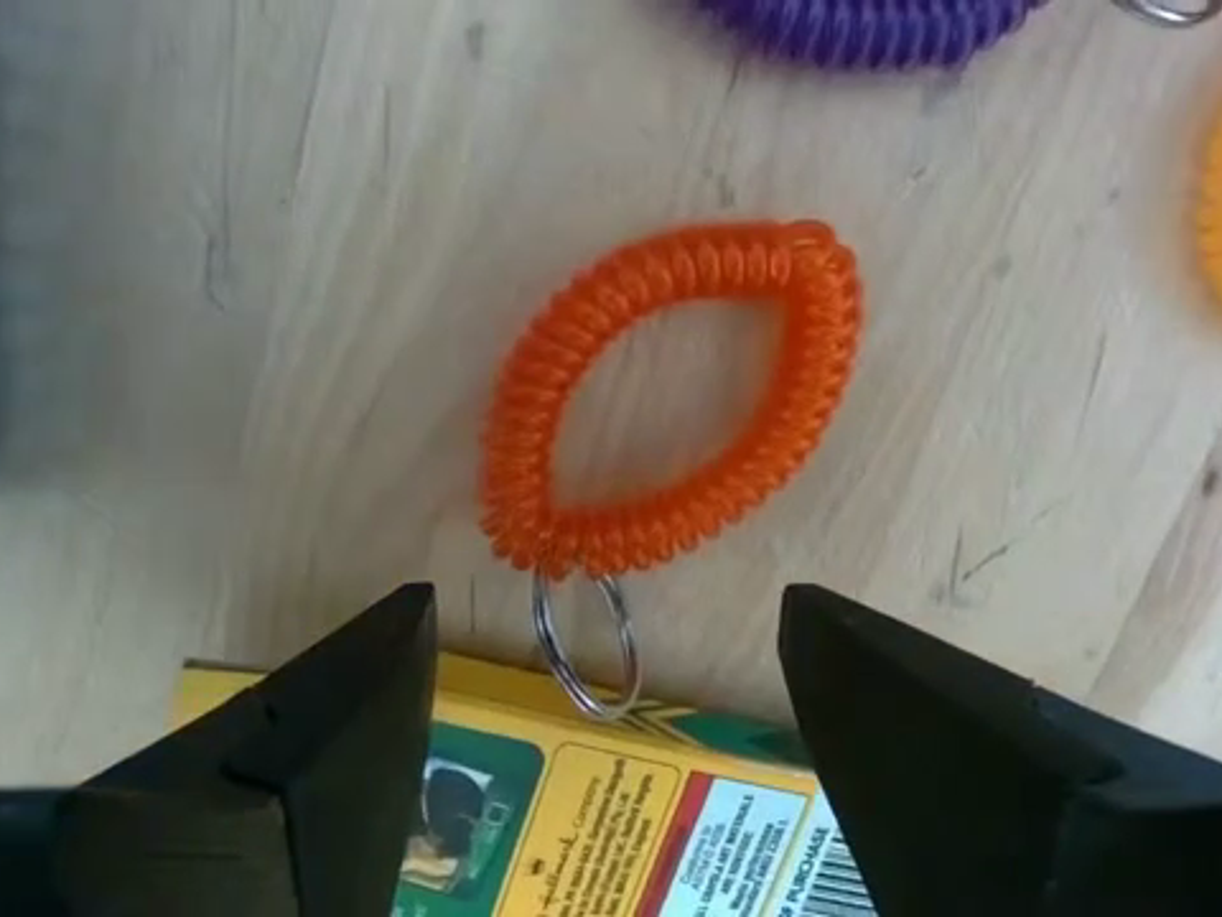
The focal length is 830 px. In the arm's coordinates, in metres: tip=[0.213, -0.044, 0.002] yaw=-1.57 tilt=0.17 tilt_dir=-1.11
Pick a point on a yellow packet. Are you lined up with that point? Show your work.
Yellow packet: at (581, 780)
Going straight down, the gripper lands at: (599, 584)
Error right in the image ≈ -0.003 m
Error up in the image ≈ -0.029 m
Image right, in the arm's axes = (cos(yaw), sin(yaw)) = (cos(-1.57), sin(-1.57)) = (0.001, -1.000)
Image up, in the arm's axes = (-sin(yaw), cos(yaw)) = (1.000, 0.001)
Move = error right × image right + error up × image up = -0.003 × (0.001, -1.000) + (-0.029) × (1.000, 0.001) = (-0.029, 0.003) m
Goal = tip + move = (0.213, -0.044) + (-0.029, 0.003) = (0.184, -0.041) m
Distance to move = √((-0.029)² + 0.003²) = 0.029 m
Lined up (within 0.02 m)? 0.029 ≥ 0.02, so no
